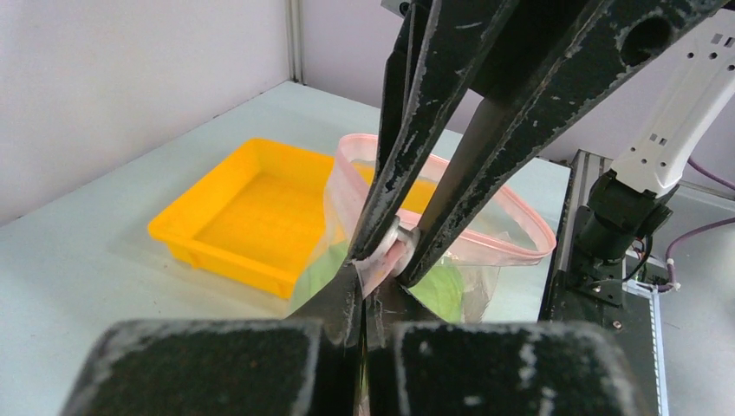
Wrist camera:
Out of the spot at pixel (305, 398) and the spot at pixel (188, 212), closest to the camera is the spot at pixel (305, 398).
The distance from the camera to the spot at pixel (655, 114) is 16.2 in.
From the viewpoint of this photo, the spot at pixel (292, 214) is 22.9 in away.
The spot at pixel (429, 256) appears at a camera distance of 4.1 in.
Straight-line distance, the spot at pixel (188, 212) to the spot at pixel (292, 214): 5.8 in.
